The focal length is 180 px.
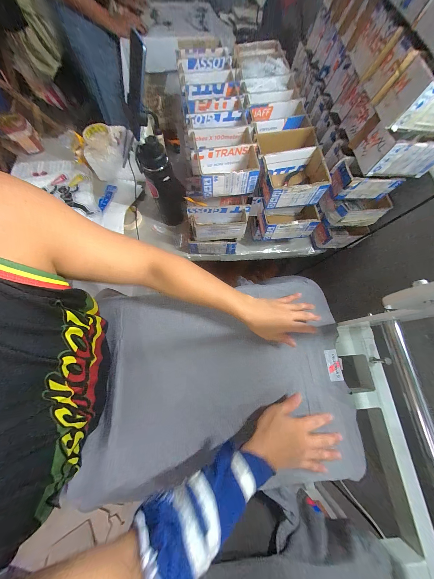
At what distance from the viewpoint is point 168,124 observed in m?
0.730

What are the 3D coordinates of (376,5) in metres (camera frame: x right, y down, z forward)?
(0.327, -0.580, 0.377)

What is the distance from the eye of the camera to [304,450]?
332 mm

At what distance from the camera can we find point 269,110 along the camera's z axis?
556 millimetres

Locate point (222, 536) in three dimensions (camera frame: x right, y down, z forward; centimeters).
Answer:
(0.7, 33.6, 25.1)

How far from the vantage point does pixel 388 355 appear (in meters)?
0.501

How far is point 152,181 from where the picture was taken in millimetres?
523

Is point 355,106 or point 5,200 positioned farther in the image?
point 355,106

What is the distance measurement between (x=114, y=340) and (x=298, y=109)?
33.40 inches

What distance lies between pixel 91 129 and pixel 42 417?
91.2 cm

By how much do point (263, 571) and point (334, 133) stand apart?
99.0cm

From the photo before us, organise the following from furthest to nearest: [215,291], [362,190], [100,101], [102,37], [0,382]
[100,101]
[102,37]
[362,190]
[215,291]
[0,382]

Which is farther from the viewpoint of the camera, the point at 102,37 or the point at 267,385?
the point at 102,37

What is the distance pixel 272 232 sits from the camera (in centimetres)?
54.8

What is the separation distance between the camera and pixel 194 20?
3.391 ft

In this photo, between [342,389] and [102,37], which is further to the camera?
[102,37]

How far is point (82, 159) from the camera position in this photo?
0.735 metres

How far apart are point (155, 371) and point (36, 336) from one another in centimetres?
27.4

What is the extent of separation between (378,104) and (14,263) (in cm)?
66.4

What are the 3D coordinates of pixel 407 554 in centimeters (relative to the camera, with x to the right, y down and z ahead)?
(45.3, 63.1, 43.9)

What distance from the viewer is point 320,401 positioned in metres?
0.401

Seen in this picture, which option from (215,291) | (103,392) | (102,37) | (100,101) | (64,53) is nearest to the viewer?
(215,291)

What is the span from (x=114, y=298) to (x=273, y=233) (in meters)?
0.479
